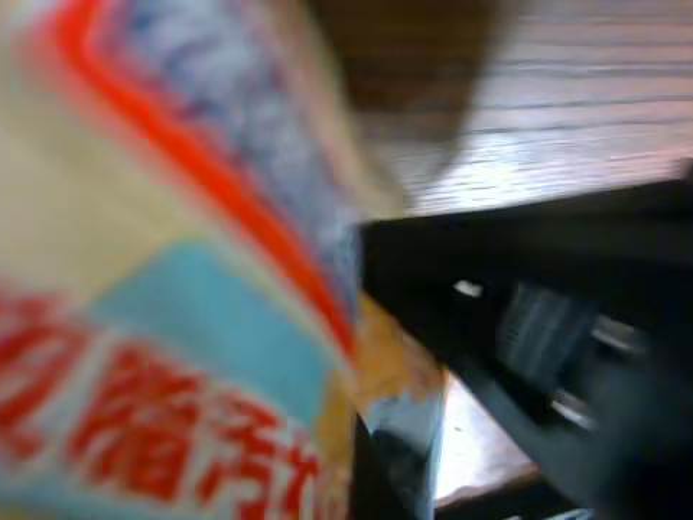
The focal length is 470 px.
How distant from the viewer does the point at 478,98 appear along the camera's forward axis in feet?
0.530

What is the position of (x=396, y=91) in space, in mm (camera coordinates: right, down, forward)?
(16, -54, 152)

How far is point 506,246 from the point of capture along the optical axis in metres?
0.099

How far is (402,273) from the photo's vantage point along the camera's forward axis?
118 mm

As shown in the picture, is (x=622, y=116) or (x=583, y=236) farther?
(x=622, y=116)

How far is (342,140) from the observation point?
6.14 inches

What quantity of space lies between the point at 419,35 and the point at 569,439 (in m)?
0.118

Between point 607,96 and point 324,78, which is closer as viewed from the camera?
point 324,78

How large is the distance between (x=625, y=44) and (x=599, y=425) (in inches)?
5.43

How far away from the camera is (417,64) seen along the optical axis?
148mm

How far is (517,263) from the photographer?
0.098 metres

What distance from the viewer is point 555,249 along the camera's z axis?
0.093m

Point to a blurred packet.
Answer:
(119, 289)

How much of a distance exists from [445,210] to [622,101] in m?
0.079

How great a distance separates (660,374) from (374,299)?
7.0 cm

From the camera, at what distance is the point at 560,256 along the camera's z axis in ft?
0.302

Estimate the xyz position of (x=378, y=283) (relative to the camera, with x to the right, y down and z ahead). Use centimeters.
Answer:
(0.8, 0.6, 12.4)

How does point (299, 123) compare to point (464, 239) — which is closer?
point (464, 239)
